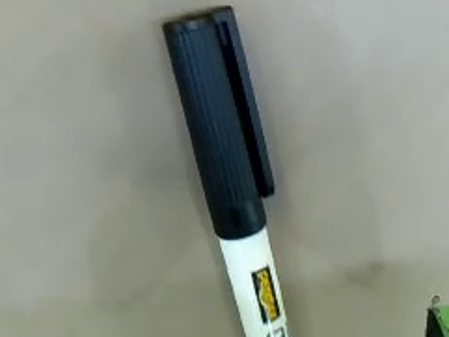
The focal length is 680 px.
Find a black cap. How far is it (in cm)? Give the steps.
Position in the image: (204, 45)
Edges: (197, 14), (250, 235)
Apparent size = √((250 - 197)² + (235 - 14)²) = 227 px
Actual size ≈ 5.1 cm
Depth = focal length · actual size / apparent size = 680 · 5.1 / 227 = 15.3 cm
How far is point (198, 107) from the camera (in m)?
0.145
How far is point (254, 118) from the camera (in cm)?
14.6
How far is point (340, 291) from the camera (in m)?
0.164
